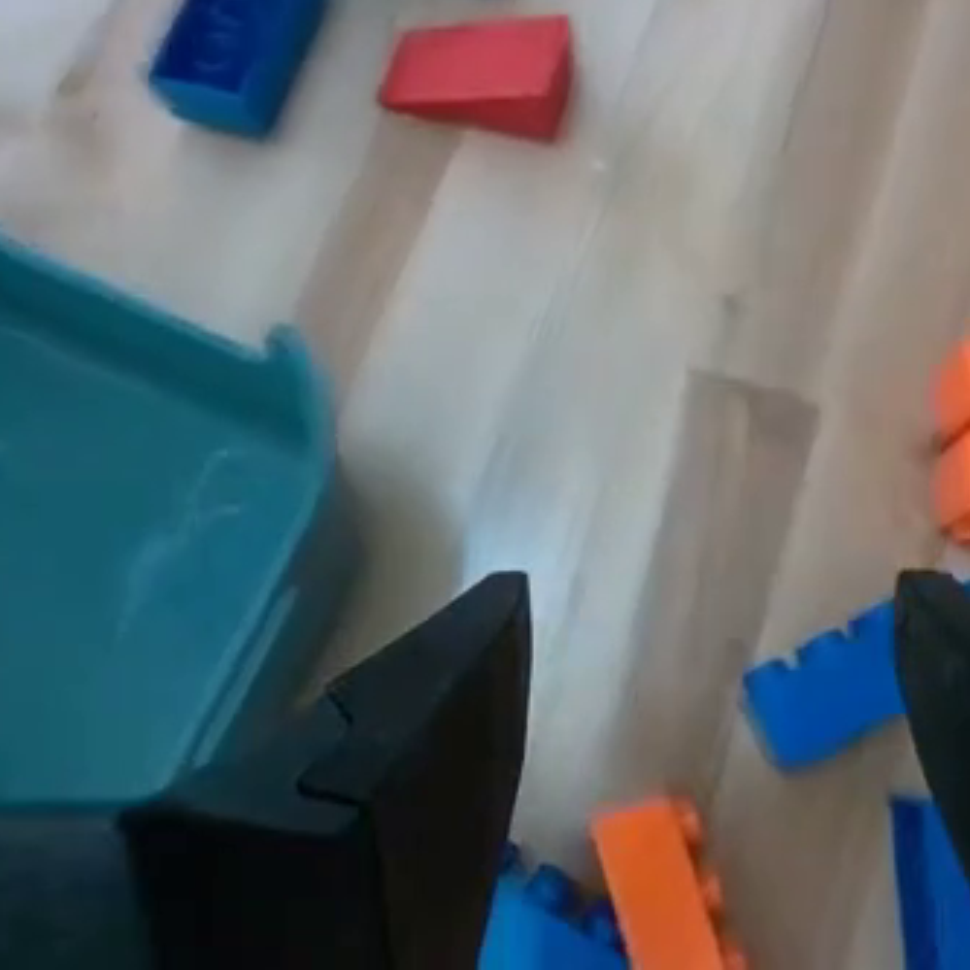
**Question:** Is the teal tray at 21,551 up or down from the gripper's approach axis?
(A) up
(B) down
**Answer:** (B) down

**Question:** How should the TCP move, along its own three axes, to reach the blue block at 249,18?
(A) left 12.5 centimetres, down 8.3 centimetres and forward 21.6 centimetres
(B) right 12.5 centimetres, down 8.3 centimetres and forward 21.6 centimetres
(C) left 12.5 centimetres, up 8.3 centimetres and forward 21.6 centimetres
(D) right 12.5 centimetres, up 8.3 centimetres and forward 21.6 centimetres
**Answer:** (C) left 12.5 centimetres, up 8.3 centimetres and forward 21.6 centimetres

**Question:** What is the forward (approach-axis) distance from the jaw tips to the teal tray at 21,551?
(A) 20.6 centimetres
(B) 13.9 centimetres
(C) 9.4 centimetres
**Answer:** (B) 13.9 centimetres

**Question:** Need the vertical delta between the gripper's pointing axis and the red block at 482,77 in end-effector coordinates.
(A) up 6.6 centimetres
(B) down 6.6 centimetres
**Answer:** (A) up 6.6 centimetres

